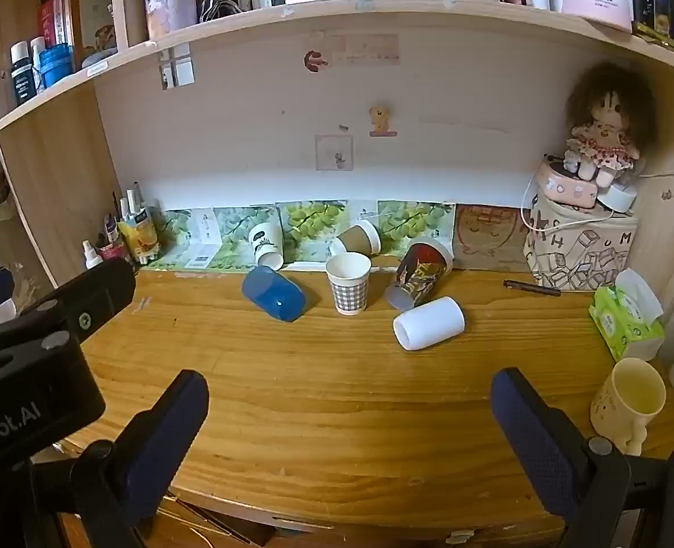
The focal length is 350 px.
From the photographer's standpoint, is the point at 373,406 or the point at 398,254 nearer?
the point at 373,406

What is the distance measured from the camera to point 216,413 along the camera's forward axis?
1.420 ft

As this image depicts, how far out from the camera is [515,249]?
67.3cm

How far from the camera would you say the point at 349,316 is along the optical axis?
569 mm

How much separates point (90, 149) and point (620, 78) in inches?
41.77

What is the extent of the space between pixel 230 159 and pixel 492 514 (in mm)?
727

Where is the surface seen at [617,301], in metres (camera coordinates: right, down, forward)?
(0.447, 0.045, 0.431)

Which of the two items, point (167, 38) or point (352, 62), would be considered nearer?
point (167, 38)

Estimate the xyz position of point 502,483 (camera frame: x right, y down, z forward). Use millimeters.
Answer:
(185, 238, 317)

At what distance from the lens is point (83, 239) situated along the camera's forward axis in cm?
62.5

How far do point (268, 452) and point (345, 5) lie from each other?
0.481 m

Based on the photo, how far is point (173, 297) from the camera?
647mm

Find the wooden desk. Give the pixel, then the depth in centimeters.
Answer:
[346, 400], 44.0 centimeters

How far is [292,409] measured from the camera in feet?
1.426

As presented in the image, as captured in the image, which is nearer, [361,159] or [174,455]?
[174,455]

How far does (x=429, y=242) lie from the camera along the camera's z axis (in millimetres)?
578

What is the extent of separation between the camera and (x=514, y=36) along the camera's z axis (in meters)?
0.439

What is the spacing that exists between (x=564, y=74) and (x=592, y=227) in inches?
11.06
